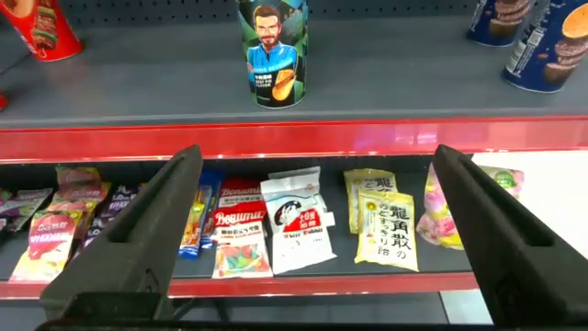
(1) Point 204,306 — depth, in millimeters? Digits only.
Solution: 970
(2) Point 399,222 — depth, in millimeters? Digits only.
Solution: 696
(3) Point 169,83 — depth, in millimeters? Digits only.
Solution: 398
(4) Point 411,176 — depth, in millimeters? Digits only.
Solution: 812
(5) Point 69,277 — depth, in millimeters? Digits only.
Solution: 67
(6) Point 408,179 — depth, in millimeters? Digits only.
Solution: 804
